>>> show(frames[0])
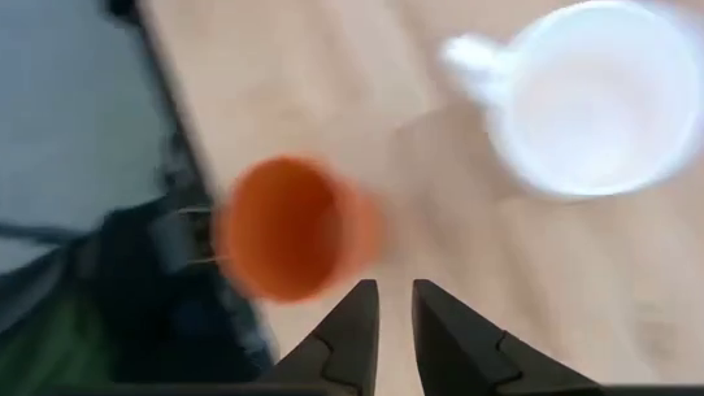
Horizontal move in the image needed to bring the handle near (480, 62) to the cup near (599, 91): right.
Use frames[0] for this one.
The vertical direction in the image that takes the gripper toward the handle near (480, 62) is up.
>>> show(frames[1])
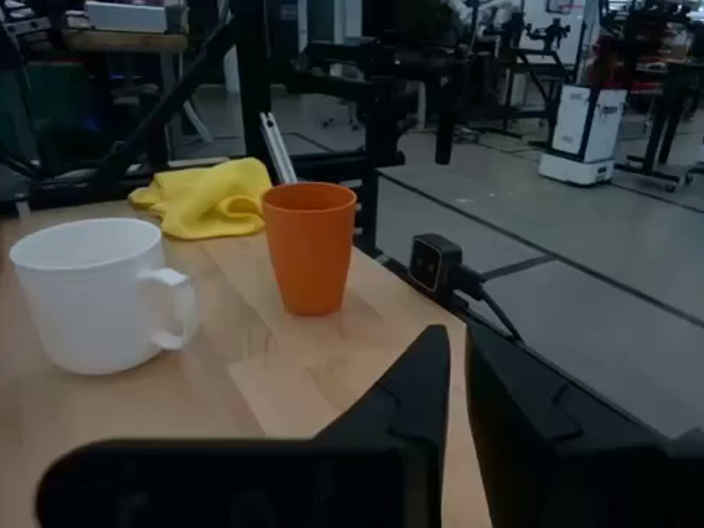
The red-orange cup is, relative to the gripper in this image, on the left.
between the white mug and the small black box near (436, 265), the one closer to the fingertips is the white mug.
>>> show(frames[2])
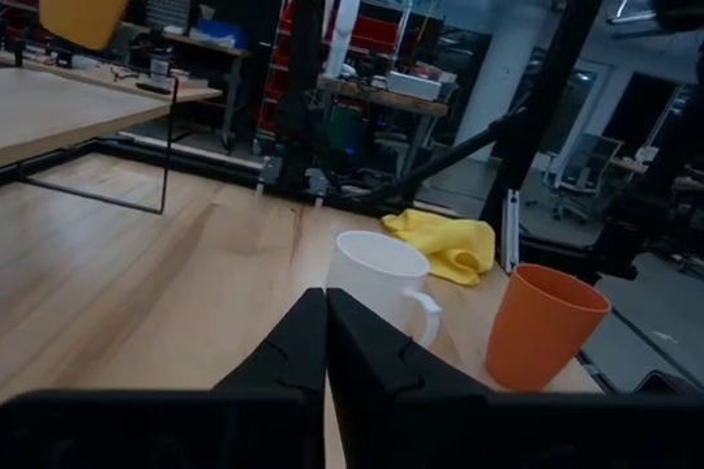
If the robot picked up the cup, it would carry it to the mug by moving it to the left in the frame.
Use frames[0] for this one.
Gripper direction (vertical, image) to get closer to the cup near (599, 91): up.
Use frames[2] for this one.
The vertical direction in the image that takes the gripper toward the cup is down.
